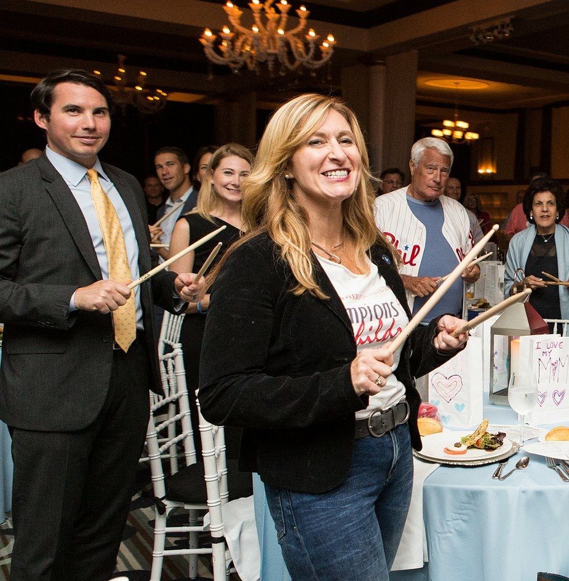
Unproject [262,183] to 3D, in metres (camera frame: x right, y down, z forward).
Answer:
(-0.04, -0.22, 1.45)

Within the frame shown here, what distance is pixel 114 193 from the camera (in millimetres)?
2148

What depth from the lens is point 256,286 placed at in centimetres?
131

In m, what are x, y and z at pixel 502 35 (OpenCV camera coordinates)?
(2.25, -2.64, 7.18)

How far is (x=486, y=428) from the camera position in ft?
5.94

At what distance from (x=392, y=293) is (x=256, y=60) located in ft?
21.6

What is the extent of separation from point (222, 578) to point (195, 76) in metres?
11.2

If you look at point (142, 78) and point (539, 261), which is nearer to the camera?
point (539, 261)

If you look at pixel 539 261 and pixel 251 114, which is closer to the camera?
pixel 539 261

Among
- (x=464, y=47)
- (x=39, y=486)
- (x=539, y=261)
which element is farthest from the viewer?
(x=464, y=47)

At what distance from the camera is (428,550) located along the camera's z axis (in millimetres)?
1633

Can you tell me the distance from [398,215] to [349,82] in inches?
262

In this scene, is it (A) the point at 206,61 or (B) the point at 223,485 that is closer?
(B) the point at 223,485

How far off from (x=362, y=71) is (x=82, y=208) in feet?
26.7

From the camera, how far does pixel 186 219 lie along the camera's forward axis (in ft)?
10.7

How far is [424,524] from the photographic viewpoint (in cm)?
165

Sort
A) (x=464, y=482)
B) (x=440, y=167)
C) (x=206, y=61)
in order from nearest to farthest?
(x=464, y=482) → (x=440, y=167) → (x=206, y=61)

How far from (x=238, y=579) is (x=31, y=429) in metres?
1.19

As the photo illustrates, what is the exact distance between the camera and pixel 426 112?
1586 centimetres

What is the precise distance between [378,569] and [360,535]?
0.08 m

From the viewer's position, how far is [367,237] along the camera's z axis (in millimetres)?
1594

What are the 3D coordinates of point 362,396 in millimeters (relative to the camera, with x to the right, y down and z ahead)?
(138, 190, 1243)

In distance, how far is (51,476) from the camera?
74.6 inches
